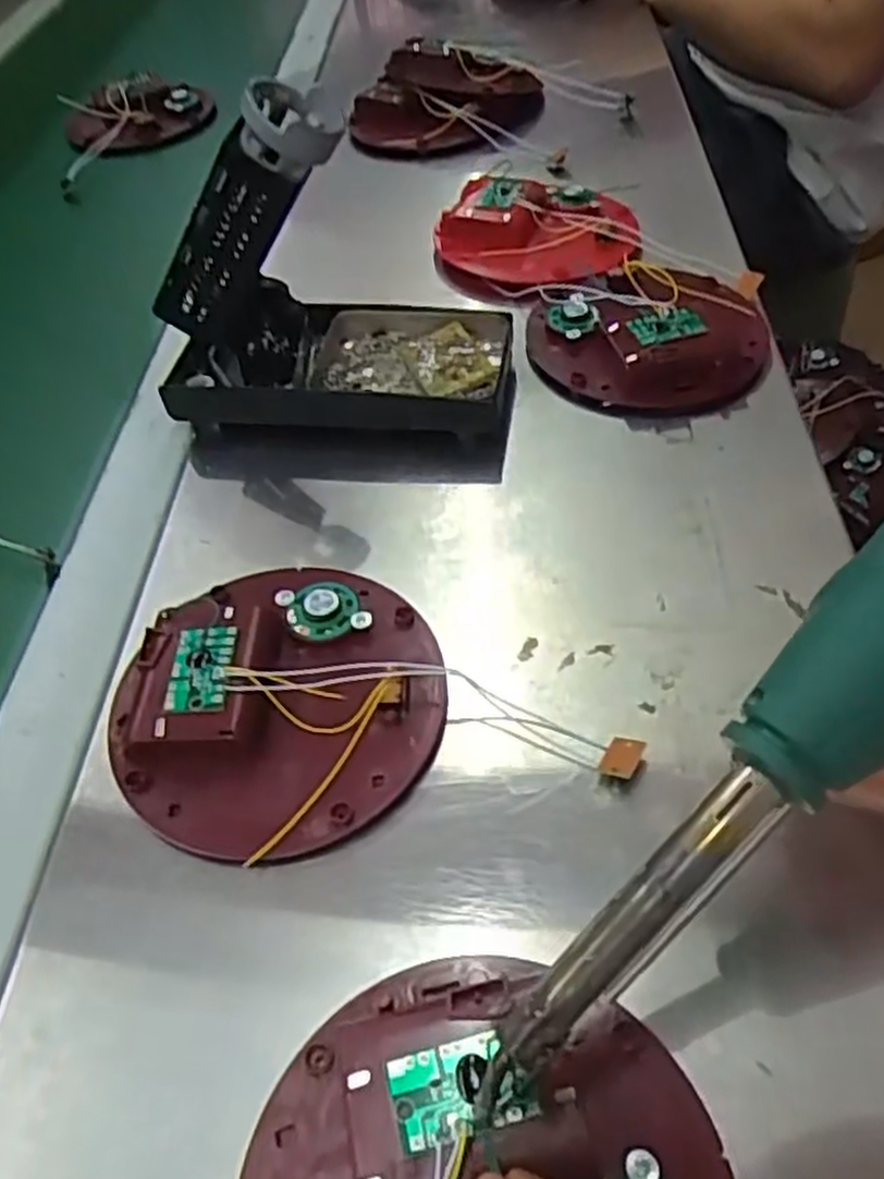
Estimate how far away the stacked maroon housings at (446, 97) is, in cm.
64.1
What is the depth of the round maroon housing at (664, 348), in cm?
43.7
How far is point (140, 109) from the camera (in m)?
0.663
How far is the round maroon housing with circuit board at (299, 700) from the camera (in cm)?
30.5
